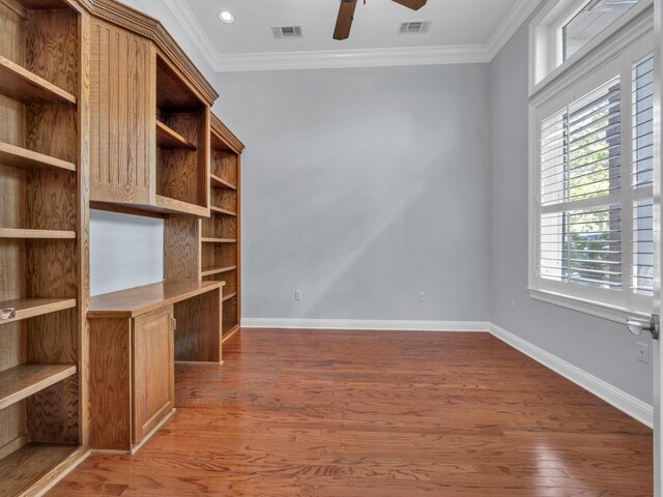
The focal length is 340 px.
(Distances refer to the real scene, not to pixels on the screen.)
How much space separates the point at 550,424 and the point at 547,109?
2.55 metres

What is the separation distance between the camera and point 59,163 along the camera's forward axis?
1.55m

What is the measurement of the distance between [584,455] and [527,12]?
12.0ft

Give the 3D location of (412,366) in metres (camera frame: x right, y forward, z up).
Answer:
(0.70, 2.94, -1.01)

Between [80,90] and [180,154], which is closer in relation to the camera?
[80,90]

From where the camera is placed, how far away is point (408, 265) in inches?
164

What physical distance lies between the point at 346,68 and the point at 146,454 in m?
4.20

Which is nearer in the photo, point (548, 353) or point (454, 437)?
point (454, 437)

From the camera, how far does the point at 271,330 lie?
161 inches

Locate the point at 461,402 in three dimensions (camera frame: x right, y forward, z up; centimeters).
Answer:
(86, 227, -102)

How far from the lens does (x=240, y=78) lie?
168 inches

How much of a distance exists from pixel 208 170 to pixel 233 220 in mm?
1393

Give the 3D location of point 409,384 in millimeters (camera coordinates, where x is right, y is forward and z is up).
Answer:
(581, 2551, -1012)

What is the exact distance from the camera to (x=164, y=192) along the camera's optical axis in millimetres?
2859

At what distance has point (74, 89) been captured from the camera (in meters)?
1.65

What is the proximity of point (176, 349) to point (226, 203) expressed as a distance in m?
1.81

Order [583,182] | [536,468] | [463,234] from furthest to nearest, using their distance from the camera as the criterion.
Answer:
[463,234] → [583,182] → [536,468]

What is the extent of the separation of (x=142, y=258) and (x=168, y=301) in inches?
35.4

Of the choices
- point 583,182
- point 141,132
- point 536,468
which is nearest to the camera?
point 536,468

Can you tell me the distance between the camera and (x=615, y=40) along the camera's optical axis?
88.0 inches

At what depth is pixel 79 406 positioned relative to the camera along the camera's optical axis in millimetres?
1659

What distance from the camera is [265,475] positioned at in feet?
5.12
